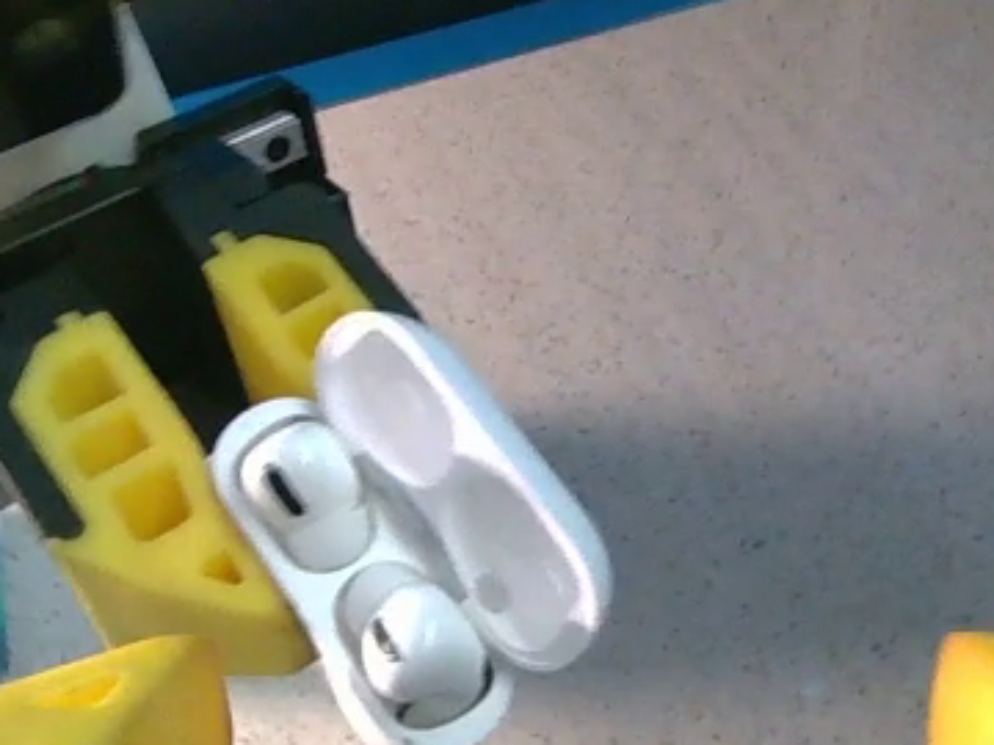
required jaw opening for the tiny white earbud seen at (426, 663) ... 19 millimetres
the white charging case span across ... 40 millimetres
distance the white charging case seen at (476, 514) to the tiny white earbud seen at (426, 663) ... 21 millimetres
